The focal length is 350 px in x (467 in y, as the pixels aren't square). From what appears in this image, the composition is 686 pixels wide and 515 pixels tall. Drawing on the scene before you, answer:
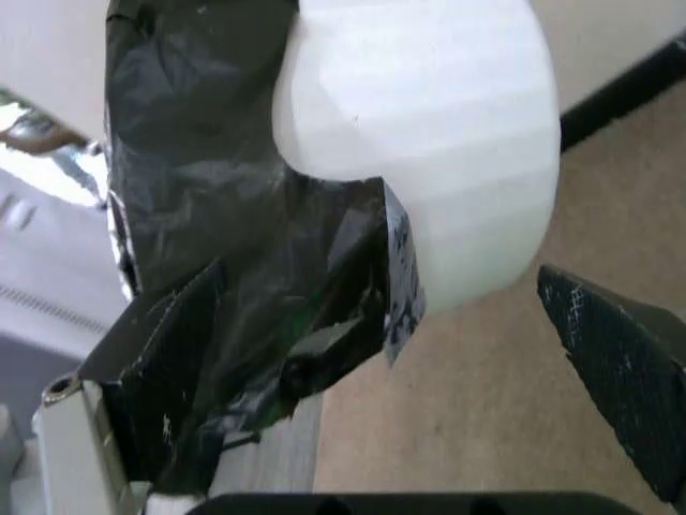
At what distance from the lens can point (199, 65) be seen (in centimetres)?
16.8

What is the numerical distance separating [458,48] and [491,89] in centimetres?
2.8

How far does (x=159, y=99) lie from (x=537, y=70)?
225 mm

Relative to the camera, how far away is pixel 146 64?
0.166 meters

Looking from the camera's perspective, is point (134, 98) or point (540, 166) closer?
point (134, 98)

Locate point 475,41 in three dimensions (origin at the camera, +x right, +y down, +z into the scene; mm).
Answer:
(85, -103, 215)

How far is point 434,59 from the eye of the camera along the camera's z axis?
0.207 meters

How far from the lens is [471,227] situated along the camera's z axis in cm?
22.5

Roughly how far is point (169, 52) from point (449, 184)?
162 millimetres

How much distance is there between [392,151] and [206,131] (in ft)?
0.330

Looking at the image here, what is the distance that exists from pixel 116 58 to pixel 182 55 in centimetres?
3.1

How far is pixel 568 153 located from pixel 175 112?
59.3 centimetres

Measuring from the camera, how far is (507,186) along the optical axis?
22.4 centimetres

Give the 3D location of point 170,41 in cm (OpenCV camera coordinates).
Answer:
(-8.2, -8.0, 16.8)

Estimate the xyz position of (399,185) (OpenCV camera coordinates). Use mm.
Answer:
(35, -33, 203)

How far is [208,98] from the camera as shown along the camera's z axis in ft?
0.553

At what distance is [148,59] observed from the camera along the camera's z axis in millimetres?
166

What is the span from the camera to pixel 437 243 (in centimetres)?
22.2

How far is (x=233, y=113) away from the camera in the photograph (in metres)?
0.172
